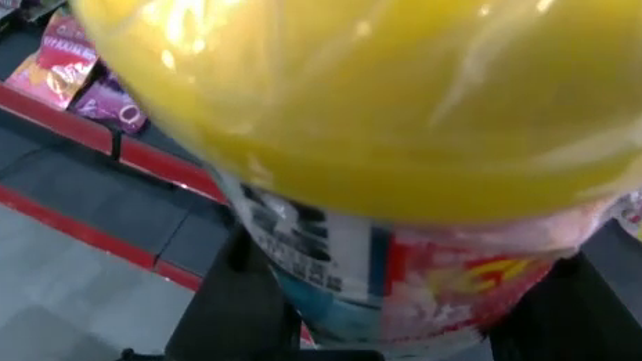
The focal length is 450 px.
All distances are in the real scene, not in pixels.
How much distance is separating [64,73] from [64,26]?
0.289 feet

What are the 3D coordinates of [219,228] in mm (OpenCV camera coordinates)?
(-228, 110, 1072)

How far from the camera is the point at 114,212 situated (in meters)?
1.072

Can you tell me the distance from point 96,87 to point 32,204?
476 millimetres

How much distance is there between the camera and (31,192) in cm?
107.7

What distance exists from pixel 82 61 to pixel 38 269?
1.918 feet

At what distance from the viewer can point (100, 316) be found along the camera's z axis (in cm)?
106.4

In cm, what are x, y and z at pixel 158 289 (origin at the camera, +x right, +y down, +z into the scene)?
(-36.7, 24.9, 109.0)

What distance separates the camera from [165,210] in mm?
1084

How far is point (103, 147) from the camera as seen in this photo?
29.28 inches

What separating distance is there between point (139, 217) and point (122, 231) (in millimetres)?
44

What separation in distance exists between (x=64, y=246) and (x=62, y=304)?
133 millimetres

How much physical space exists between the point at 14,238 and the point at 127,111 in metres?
0.625

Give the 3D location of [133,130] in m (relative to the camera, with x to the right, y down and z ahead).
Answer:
(-0.283, -0.076, 0.715)

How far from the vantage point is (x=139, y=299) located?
3.544ft

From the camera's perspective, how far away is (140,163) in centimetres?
73.2

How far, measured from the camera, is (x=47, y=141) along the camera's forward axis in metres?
1.138

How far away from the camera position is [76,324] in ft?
3.465
